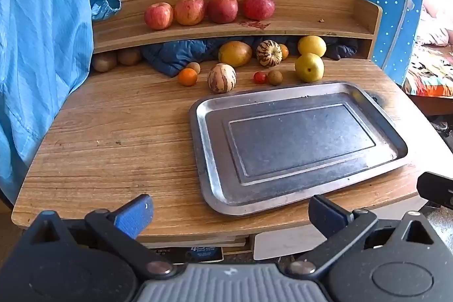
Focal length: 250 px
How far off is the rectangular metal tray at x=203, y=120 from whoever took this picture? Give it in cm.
around 35.5 cm
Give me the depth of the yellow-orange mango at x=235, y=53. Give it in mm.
around 437 mm
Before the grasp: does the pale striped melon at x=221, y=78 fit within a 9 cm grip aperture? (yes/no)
yes
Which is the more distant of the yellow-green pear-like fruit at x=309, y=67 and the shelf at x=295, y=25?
the shelf
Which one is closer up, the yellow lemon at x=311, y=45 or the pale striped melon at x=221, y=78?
the pale striped melon
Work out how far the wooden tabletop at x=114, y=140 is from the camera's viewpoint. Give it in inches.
around 13.1 in
